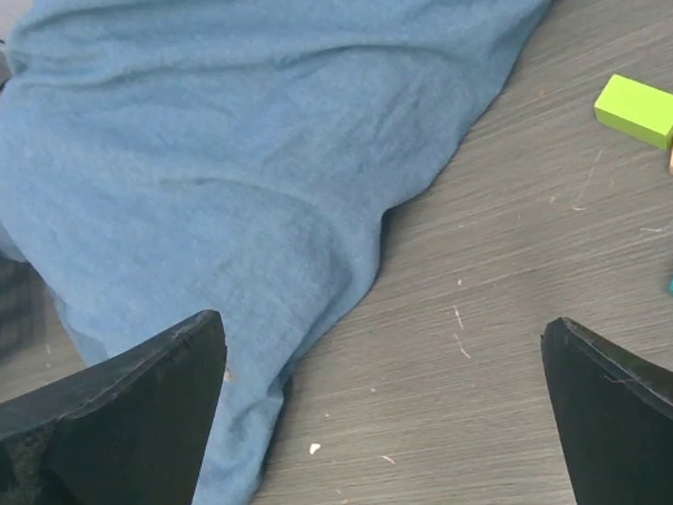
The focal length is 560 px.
After mirroring the image left-to-right, on which side of the gripper, right or left, would the green block near column 642, row 110 sit?
left
If the green block near column 642, row 110 were shoved to the left across the picture, would it head toward the edge or the middle?
the middle
